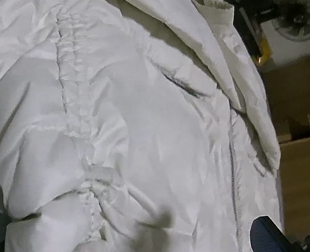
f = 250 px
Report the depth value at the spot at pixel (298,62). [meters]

2.13 m.

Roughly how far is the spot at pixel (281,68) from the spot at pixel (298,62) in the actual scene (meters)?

0.20 m.

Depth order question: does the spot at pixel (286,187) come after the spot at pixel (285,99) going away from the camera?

No.

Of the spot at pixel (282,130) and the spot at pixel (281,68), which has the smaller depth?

The spot at pixel (282,130).

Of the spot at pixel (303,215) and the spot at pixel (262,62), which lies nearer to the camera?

The spot at pixel (303,215).

